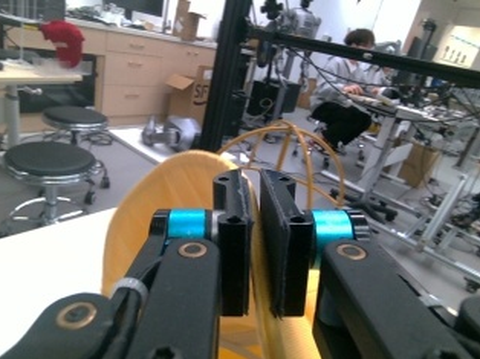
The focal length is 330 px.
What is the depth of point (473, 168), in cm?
217.4
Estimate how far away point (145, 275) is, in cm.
6.8
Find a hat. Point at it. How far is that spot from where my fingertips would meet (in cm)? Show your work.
Where the fingertips would meet: pixel (247, 204), depth ≈ 11.4 cm
Hat: pixel (61, 32), depth ≈ 150.7 cm
Forward = object depth - fingertip depth = 150.7 - 11.4 = 139.3 cm
Right of the fingertips ≈ -72.7 cm
Down from the fingertips ≈ -69.4 cm
Straight-line distance = √(forward² + right² + down²) = √(139.3² + (-72.7)² + (-69.4)²) = 171.8 cm
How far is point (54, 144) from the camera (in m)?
1.37
